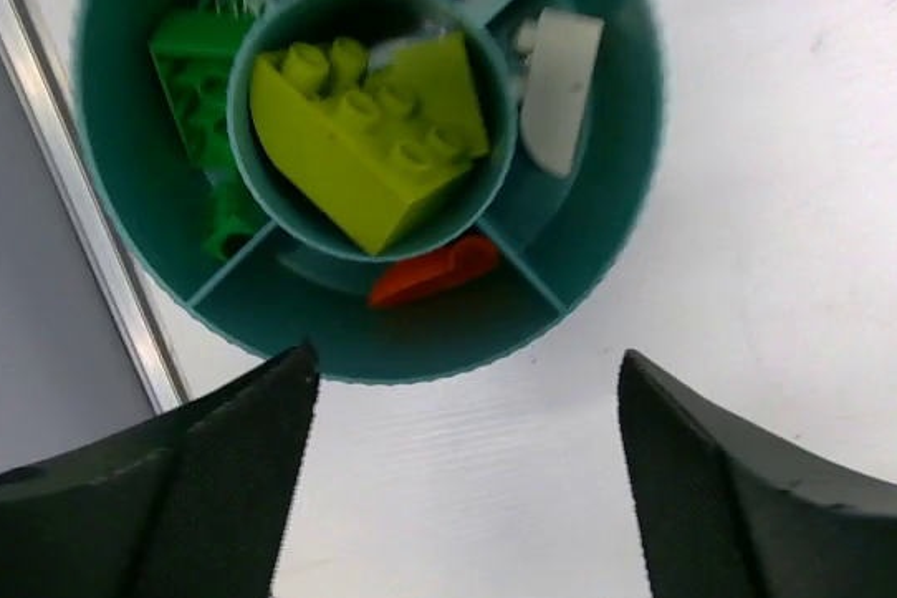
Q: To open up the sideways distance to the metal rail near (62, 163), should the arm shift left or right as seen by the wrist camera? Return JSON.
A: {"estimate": "right"}
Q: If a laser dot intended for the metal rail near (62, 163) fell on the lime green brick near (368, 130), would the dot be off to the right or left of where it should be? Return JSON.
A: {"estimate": "right"}
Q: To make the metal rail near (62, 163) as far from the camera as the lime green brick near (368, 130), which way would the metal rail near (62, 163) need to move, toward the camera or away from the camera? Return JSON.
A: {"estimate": "toward the camera"}
